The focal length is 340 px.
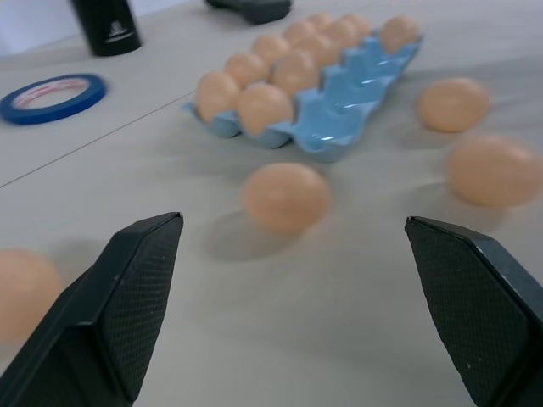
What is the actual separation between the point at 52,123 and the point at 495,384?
0.401 m

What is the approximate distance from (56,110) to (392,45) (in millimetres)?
346

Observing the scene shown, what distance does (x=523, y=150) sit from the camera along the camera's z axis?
6.71 inches

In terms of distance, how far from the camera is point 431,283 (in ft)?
0.290

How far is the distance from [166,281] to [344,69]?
0.250 m

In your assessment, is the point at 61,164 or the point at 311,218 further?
the point at 61,164

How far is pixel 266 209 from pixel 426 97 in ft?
0.526

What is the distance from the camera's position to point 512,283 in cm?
6.2

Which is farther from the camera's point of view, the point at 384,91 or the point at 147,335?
the point at 384,91

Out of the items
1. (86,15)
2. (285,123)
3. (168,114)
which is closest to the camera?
(285,123)

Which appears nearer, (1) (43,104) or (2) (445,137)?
(2) (445,137)

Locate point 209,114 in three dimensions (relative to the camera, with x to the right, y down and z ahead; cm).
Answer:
(-4.7, -6.9, 25.7)

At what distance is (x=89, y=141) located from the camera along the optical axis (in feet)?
0.985

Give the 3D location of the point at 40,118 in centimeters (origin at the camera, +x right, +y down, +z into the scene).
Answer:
(-23.5, -8.7, 33.7)

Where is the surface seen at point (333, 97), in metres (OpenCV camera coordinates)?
(0.050, -0.086, 0.268)

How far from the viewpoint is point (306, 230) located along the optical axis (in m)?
0.189

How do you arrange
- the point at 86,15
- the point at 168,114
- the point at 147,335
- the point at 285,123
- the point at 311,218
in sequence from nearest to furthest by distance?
the point at 147,335 < the point at 311,218 < the point at 285,123 < the point at 168,114 < the point at 86,15

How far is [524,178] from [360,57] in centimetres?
18.0

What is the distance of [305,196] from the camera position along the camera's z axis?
0.174 meters

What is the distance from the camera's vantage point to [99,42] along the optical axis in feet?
1.551

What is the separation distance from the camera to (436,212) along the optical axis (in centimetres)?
19.0

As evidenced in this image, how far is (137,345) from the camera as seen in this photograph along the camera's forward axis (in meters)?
0.069

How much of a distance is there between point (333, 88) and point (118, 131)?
198mm
